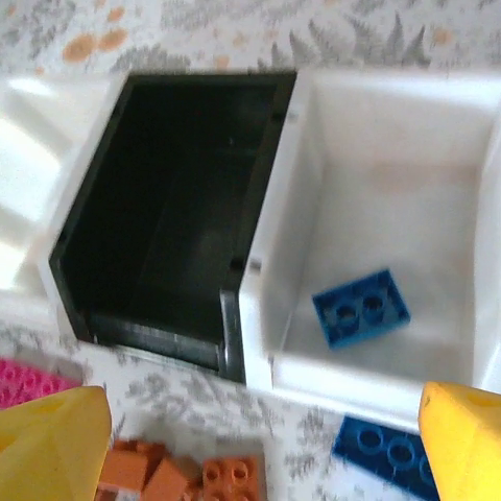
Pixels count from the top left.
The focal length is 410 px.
From the camera's view, is the claim 'the orange brick near (230,477) is not left of the blue lego near (364,308)' mistaken? -> yes
The gripper is over the orange brick near (230,477) and must go to the blue lego near (364,308). Which way across the image should it move, right or left? -> right
Is the black tray near (148,256) neither left of the centre nor in the exact middle of the photo? -> no
If the photo is trimmed a little at a time from the top, which of the orange brick near (230,477) or the blue lego near (364,308) gets cut off first? -> the blue lego
